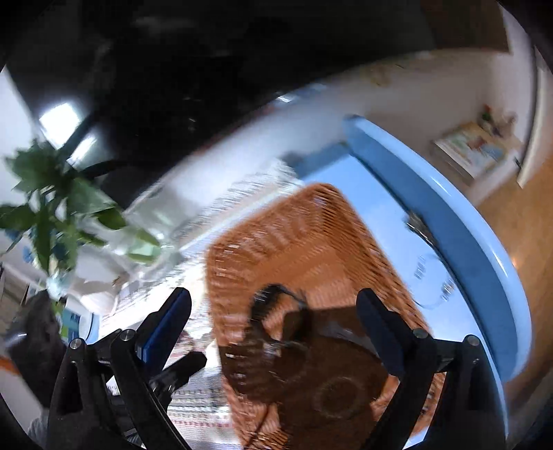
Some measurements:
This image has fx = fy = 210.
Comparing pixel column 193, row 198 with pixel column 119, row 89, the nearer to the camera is pixel column 119, row 89.
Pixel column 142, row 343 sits 61mm from the camera.
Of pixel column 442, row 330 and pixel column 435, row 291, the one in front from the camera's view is pixel column 442, row 330.
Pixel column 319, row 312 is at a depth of 222mm.
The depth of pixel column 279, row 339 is 222mm.
